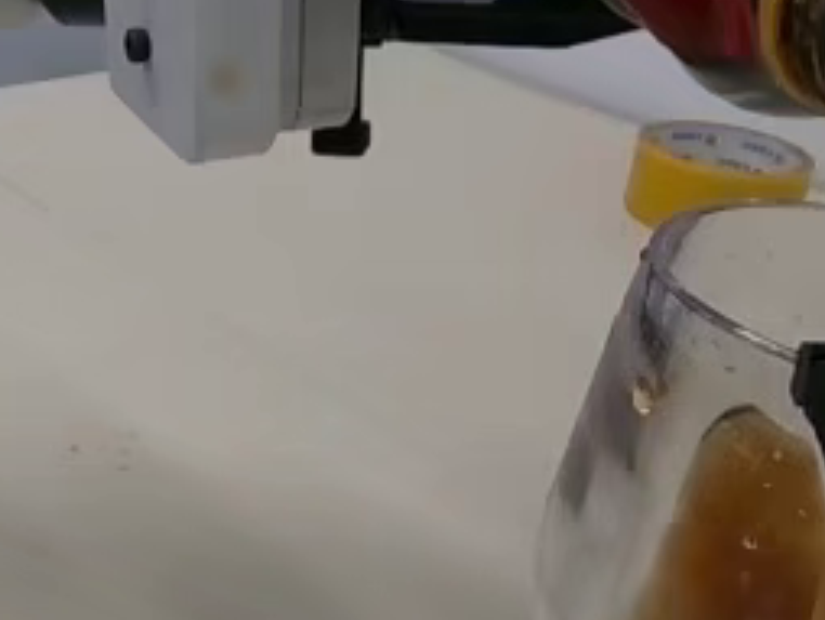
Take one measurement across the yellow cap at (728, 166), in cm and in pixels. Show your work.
Physical size: about 8.4 cm
Endpoints: (631, 177), (809, 157)
Size in pixels = sqrt((809 - 631)^2 + (177 - 157)^2) = 179 px
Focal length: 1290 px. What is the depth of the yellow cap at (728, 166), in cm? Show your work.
Distance = focal length * physical size / size in pixels = 1290 * 8.4 / 179 = 60.5 cm
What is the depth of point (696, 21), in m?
0.189
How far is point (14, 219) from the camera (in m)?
0.554
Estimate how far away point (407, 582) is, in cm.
35.8
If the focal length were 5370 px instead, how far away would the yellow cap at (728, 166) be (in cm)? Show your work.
Distance = focal length * physical size / size in pixels = 5370 * 8.4 / 179 = 252.0 cm
